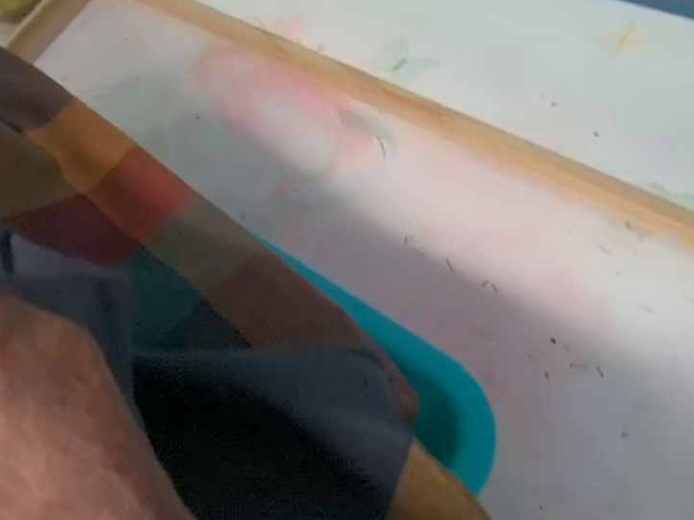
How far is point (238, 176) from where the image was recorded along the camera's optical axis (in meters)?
0.46

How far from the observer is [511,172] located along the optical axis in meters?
0.45

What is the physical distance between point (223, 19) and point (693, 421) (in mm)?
412

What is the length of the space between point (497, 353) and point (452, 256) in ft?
0.21

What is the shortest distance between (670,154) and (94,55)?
431mm

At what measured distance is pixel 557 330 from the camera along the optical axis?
0.39 metres

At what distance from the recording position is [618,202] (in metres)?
0.43

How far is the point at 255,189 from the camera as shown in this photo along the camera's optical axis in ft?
1.48

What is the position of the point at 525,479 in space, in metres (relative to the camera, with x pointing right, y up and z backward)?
(0.086, -0.104, -0.345)

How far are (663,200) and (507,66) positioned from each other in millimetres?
142

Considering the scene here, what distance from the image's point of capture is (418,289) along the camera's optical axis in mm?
406

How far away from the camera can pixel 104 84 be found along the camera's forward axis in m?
0.52

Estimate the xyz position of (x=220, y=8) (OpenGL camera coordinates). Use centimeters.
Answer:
(-11.2, 19.9, -55.9)

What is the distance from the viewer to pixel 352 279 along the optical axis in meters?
0.41

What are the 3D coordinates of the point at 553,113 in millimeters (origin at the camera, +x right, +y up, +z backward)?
(132, 90, -478)

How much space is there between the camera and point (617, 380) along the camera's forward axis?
37.3cm
